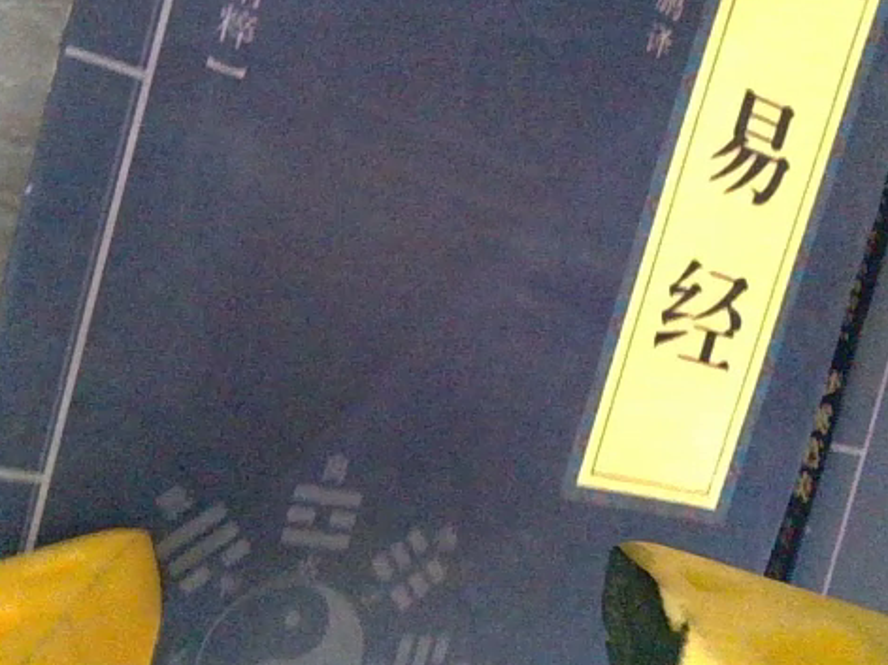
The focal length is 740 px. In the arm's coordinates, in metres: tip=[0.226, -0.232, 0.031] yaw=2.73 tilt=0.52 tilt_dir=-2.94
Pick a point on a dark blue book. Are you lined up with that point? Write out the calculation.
Dark blue book: at (417, 328)
Going straight down, the gripper lands at: (346, 548)
Offset right in the image ≈ 0.011 m
Offset up in the image ≈ 0.031 m
Image right, in the arm's axes = (cos(yaw), sin(yaw)) = (cos(2.73), sin(2.73)) = (-0.916, 0.400)
Image up, in the arm's axes = (-sin(yaw), cos(yaw)) = (-0.400, -0.916)
Move = offset right × image right + offset up × image up = 0.011 × (-0.916, 0.400) + 0.031 × (-0.400, -0.916) = (-0.022, -0.024) m
Target = tip + move = (0.226, -0.232) + (-0.022, -0.024) = (0.204, -0.256) m
Distance to move = √((-0.022)² + (-0.024)²) = 0.033 m
Lined up (within 0.02 m)? 0.033 ≥ 0.02, so no
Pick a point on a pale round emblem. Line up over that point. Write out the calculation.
Pale round emblem: at (285, 639)
Going straight down, the gripper lands at: (346, 548)
Offset right in the image ≈ -0.009 m
Offset up in the image ≈ -0.012 m
Image right, in the arm's axes = (cos(yaw), sin(yaw)) = (cos(2.73), sin(2.73)) = (-0.916, 0.400)
Image up, in the arm's axes = (-sin(yaw), cos(yaw)) = (-0.400, -0.916)
Move = offset right × image right + offset up × image up = -0.009 × (-0.916, 0.400) + (-0.012) × (-0.400, -0.916) = (0.013, 0.007) m
Target = tip + move = (0.226, -0.232) + (0.013, 0.007) = (0.239, -0.225) m
Distance to move = √(0.013² + 0.007²) = 0.015 m
Lined up before moving (within 0.02 m)? 0.015 < 0.02, so yes
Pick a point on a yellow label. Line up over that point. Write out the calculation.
Yellow label: at (738, 215)
Going straight down, the gripper lands at: (346, 548)
Offset right in the image ≈ 0.068 m
Offset up in the image ≈ 0.044 m
Image right, in the arm's axes = (cos(yaw), sin(yaw)) = (cos(2.73), sin(2.73)) = (-0.916, 0.400)
Image up, in the arm's axes = (-sin(yaw), cos(yaw)) = (-0.400, -0.916)
Move = offset right × image right + offset up × image up = 0.068 × (-0.916, 0.400) + 0.044 × (-0.400, -0.916) = (-0.080, -0.013) m
Target = tip + move = (0.226, -0.232) + (-0.080, -0.013) = (0.146, -0.245) m
Distance to move = √((-0.080)² + (-0.013)²) = 0.081 m
Lined up before moving (within 0.02 m)? 0.081 ≥ 0.02, so no
